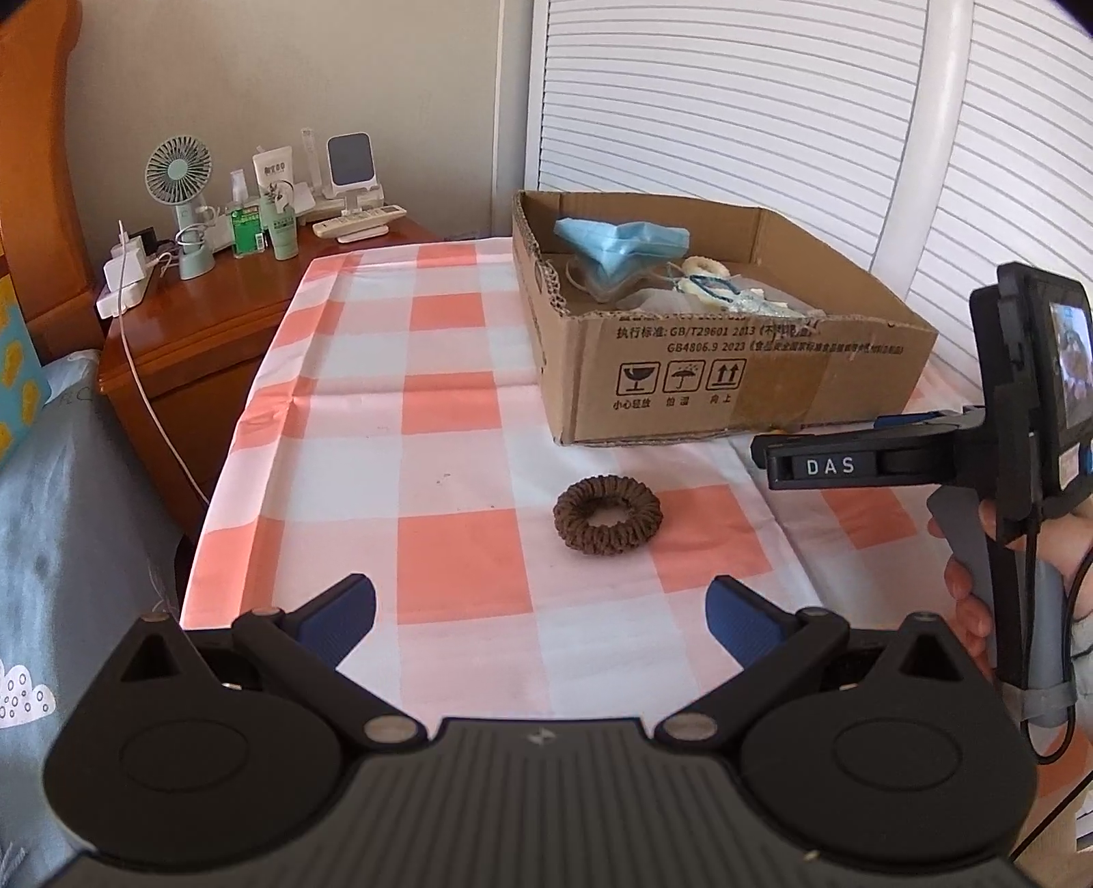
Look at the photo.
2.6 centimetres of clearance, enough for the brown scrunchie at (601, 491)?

No.

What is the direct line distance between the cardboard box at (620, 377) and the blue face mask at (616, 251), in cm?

~13.3 centimetres.

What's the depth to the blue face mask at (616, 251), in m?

~0.323 metres.

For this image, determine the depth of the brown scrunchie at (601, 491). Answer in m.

~0.231 metres.

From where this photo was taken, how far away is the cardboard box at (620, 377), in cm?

~23.7 centimetres.

